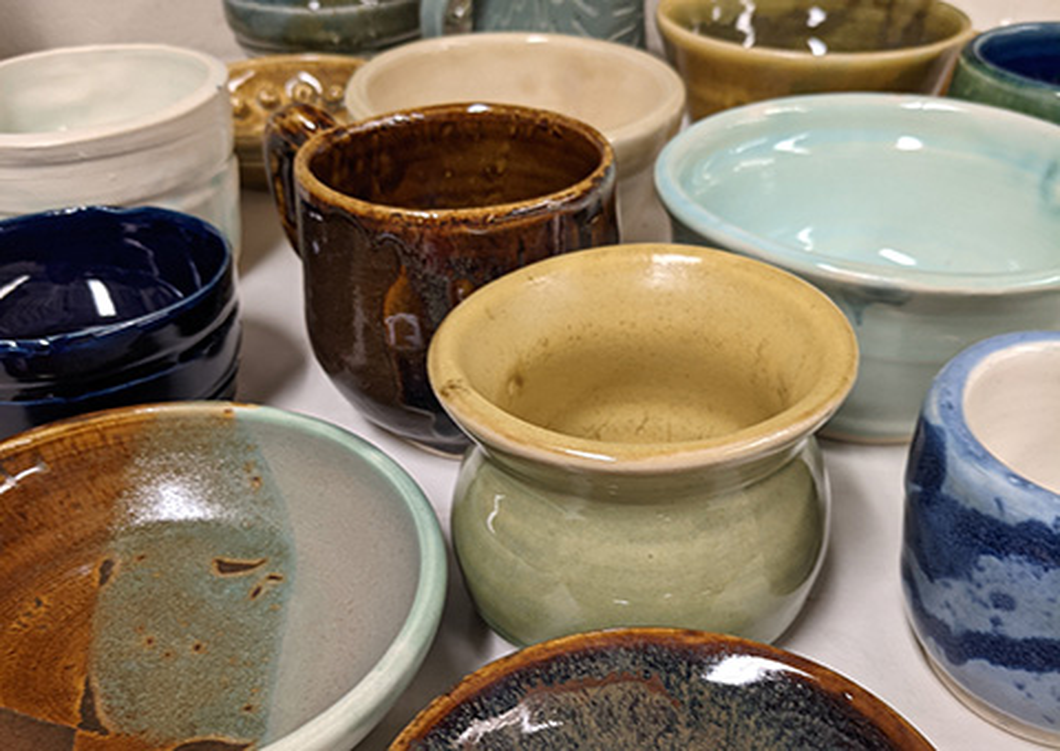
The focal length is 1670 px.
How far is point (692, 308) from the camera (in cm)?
51.3
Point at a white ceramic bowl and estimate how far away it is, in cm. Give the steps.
Pixel: (542, 82)
Edge pixels: (369, 60), (679, 127)
Apparent size = √((679 − 369)² + (127 − 60)²) = 317 px
Real size ≈ 13.2 cm
Distance = focal length × real size ÷ apparent size = 1670 × 13.2 ÷ 317 = 69.5 cm
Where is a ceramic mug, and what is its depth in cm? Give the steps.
Pixel: (425, 233)
Edge pixels: (310, 334), (557, 113)
Apparent size = √((557 − 310)² + (334 − 113)²) = 331 px
Real size ≈ 10.4 cm
Distance = focal length × real size ÷ apparent size = 1670 × 10.4 ÷ 331 = 52.5 cm
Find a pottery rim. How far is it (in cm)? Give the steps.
Pixel: (641, 456)
Edge pixels: (433, 381), (853, 372)
Apparent size = √((853 − 433)² + (381 − 372)²) = 420 px
Real size ≈ 10.8 cm
Distance = focal length × real size ÷ apparent size = 1670 × 10.8 ÷ 420 = 42.9 cm
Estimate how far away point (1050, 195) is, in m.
0.61
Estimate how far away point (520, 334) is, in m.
0.50
